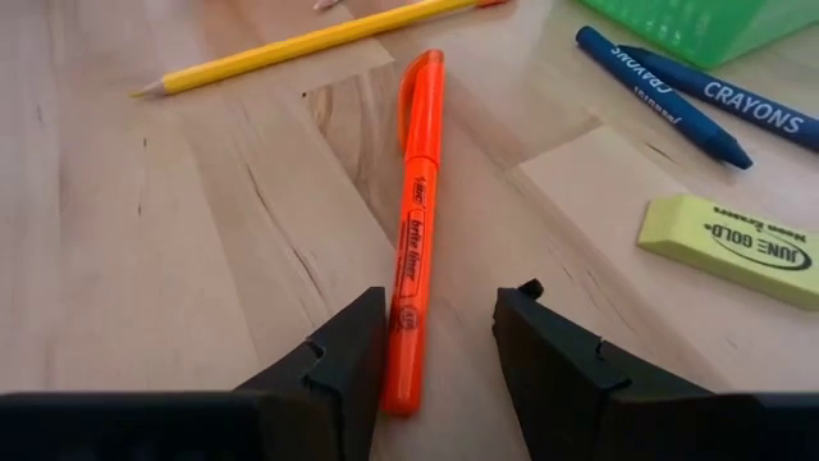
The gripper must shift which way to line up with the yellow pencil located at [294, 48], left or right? Left, I think.
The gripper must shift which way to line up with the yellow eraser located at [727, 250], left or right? Right, I think.
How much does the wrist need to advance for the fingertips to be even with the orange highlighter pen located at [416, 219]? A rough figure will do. Estimated 1 cm.
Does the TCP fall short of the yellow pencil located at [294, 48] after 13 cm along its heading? no
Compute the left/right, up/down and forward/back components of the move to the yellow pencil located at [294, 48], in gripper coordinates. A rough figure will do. Move the gripper 6 cm left, 7 cm up and 8 cm forward.
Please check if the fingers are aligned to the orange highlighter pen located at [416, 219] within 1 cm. no
